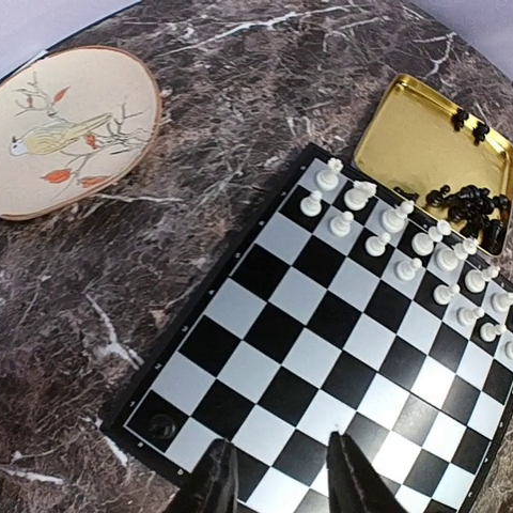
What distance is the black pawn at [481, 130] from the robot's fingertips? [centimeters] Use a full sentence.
The gap between the jaw tips and the black pawn at [481, 130] is about 41.7 cm.
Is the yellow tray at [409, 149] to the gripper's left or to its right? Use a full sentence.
To reach the yellow tray at [409, 149], the hand has to go right.
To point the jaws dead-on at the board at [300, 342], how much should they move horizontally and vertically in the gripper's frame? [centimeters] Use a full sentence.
The alignment correction needed for the board at [300, 342] in the end effector's frame is 1.5 cm to the right and 6.8 cm down.
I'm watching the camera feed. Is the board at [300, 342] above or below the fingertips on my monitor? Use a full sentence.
In the camera image, the board at [300, 342] is above the fingertips.
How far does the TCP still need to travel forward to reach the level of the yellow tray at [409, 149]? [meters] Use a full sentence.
The along-axis distance from the fingertips to the yellow tray at [409, 149] works out to 0.300 m.
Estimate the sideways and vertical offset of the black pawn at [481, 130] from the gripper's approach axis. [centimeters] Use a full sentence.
The alignment correction needed for the black pawn at [481, 130] in the gripper's own frame is 23.9 cm to the right and 7.4 cm up.
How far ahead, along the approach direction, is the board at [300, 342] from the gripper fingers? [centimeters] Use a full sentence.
The remaining forward travel before the fingers are even with the board at [300, 342] is 14.2 cm.
